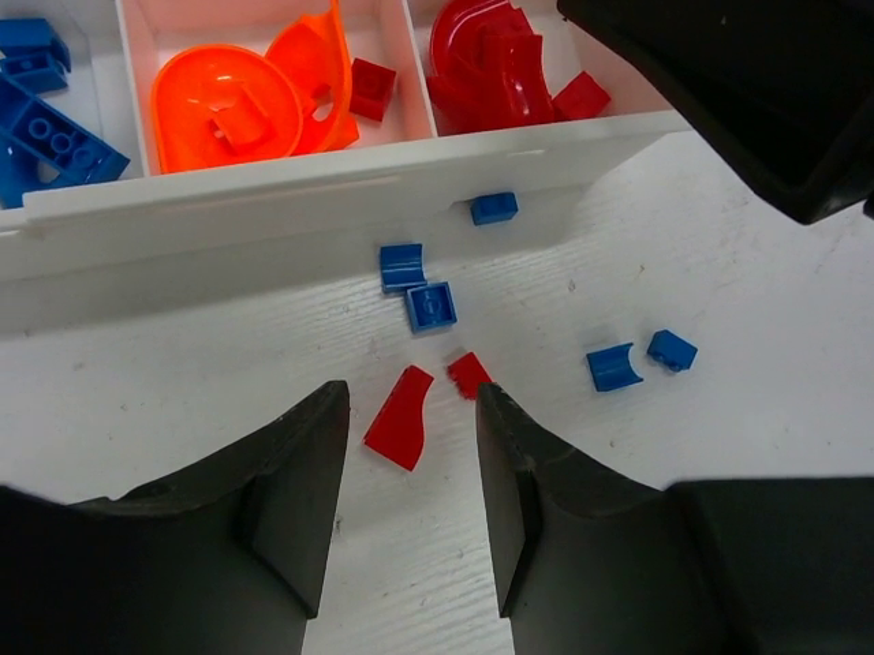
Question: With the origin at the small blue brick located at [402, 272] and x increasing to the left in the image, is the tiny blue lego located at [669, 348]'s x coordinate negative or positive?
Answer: negative

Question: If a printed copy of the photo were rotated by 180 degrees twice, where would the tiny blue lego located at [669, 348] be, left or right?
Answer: right

